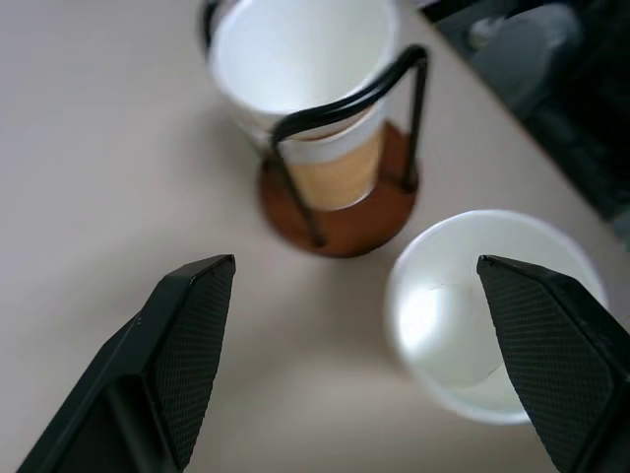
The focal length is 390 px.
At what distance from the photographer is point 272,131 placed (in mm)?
130

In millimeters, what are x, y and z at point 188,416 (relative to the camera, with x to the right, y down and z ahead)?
(-24, 33, 72)

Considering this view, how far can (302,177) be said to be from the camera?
0.643ft

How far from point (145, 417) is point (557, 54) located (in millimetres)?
480

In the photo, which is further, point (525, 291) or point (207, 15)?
point (207, 15)

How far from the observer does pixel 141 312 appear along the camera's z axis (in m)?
0.069

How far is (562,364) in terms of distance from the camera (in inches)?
2.75

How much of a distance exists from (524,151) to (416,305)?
0.125m

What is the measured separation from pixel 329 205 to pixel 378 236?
35 millimetres

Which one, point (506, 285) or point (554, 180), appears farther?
point (554, 180)

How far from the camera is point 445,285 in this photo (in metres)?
0.205

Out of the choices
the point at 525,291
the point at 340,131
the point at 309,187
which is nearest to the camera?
the point at 525,291

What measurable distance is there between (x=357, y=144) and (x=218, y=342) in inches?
4.50

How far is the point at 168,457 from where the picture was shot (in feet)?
0.218

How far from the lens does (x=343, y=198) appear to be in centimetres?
22.4

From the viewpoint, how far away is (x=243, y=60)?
165mm

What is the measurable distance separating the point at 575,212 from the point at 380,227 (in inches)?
4.53

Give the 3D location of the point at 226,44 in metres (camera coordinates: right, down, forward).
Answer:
(-0.037, -0.081, 0.161)

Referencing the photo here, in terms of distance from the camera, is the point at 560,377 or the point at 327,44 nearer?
the point at 560,377

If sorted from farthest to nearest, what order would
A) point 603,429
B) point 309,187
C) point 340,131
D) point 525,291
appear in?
point 309,187 → point 340,131 → point 525,291 → point 603,429

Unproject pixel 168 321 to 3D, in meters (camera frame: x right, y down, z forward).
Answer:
(-0.025, 0.014, 0.066)

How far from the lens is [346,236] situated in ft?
0.772

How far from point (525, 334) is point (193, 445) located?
0.072 metres
